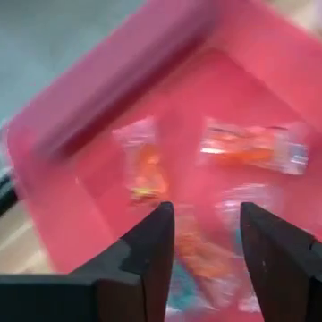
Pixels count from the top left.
1. How far from the tips of my gripper is the sweets at pixel <256, 147>, in centimetres? Answer in JSON.
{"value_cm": 9.6}
2. Which way should the end effector shift to line up with the pink bin at pixel <116, 99>, left or right? Answer in JSON.
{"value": "left"}
3. Self-check: in my camera frame, up or down to aim at the pink bin at pixel <116, 99>? Answer in JSON.
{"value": "up"}
4. Please tell me the depth of the pink bin at pixel <116, 99> as seen from the camera. Report lengths in centimetres. Answer in JSON.
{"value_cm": 24.2}
